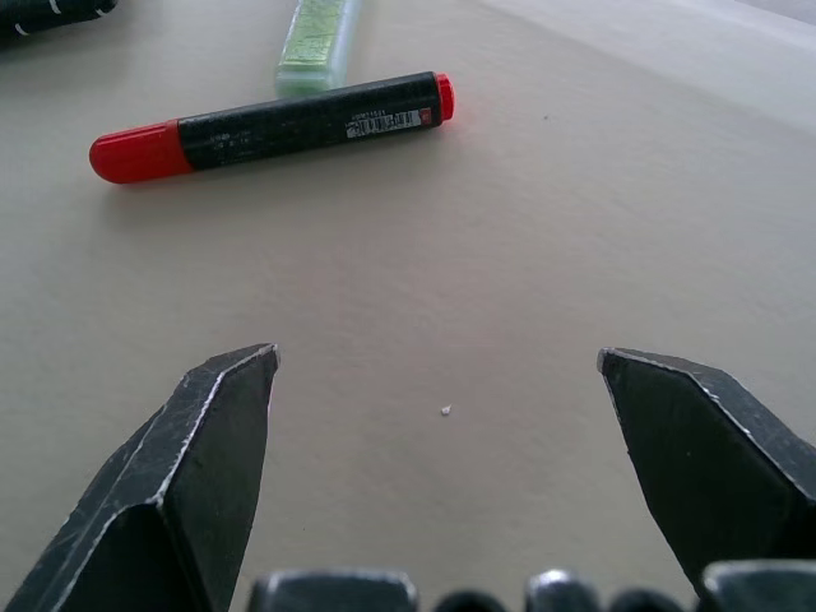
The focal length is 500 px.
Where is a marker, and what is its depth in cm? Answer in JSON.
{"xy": [415, 102], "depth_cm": 18.0}
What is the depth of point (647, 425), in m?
0.09
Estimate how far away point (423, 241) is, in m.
0.17
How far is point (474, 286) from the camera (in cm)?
15.6
